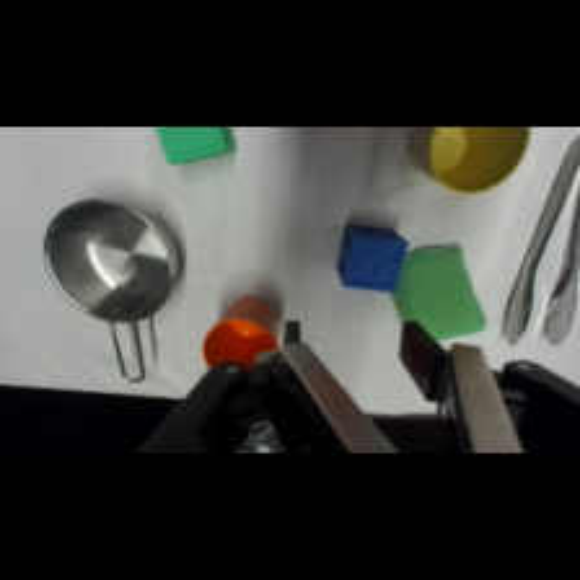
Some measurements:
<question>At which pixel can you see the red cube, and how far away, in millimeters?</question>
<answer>There isn't a red cube in this view.</answer>
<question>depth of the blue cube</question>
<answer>320 mm or so.</answer>
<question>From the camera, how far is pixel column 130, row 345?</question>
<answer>About 420 mm.</answer>
